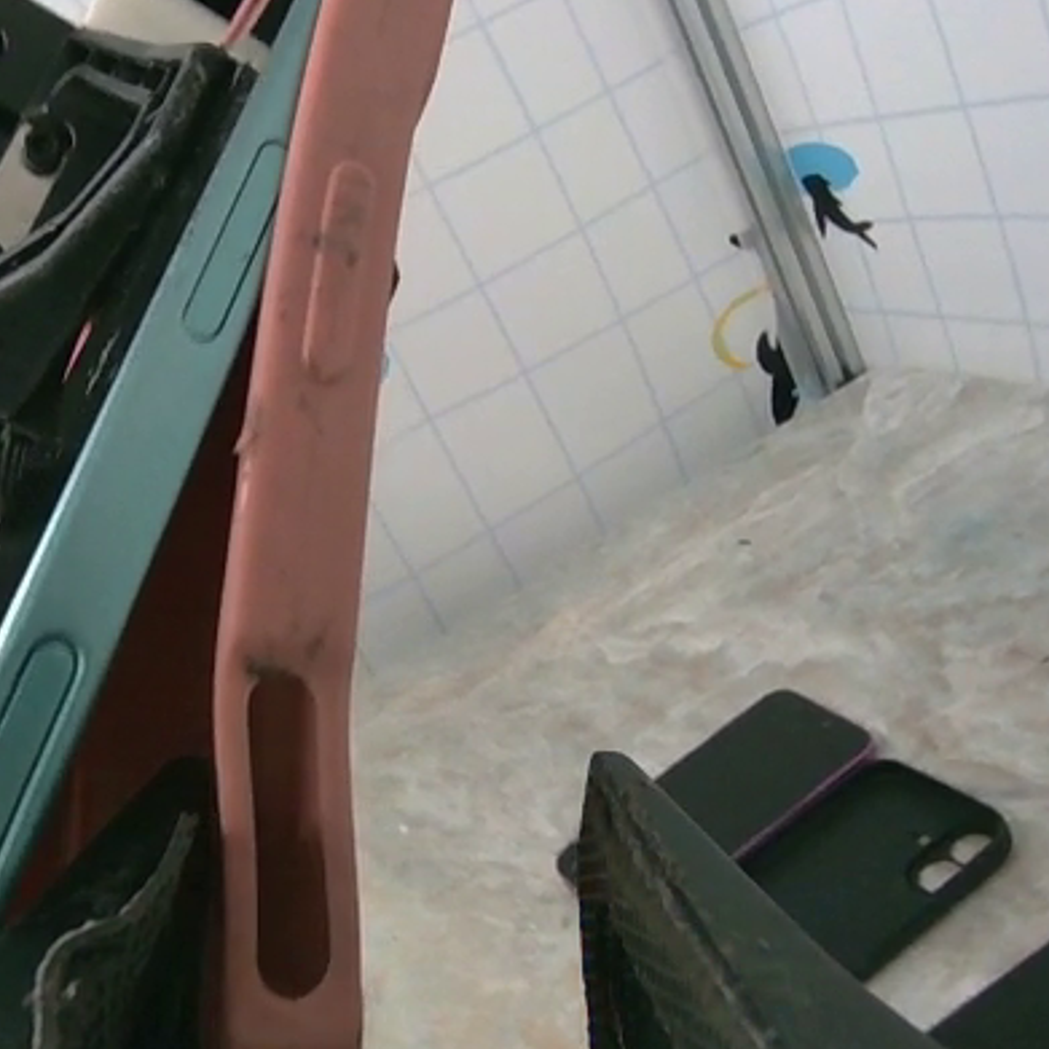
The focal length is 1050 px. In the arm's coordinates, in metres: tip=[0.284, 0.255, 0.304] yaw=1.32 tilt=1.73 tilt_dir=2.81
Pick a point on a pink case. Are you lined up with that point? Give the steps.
Pink case: pixel (347, 403)
Going straight down, the gripper lands at: (397, 811)
Offset right in the picture ≈ 0.013 m (as if seen from straight overhead; perspective puts the point's pixel left of the landing spot)
Offset up in the picture ≈ -0.004 m
Picture right, in the arm's axes = (cos(yaw), sin(yaw)) = (cos(1.32), sin(1.32)) = (0.248, 0.969)
Picture up, in the arm's axes = (-sin(yaw), cos(yaw)) = (-0.969, 0.248)
Move = offset right × picture right + offset up × picture up = 0.013 × (0.248, 0.969) + (-0.004) × (-0.969, 0.248) = (0.007, 0.012) m
Goal = tip + move = (0.284, 0.255) + (0.007, 0.012) = (0.291, 0.267) m
Length of the move = √(0.007² + 0.012²) = 0.014 m
Lined up (within 0.02 m)? 0.014 < 0.02, so yes
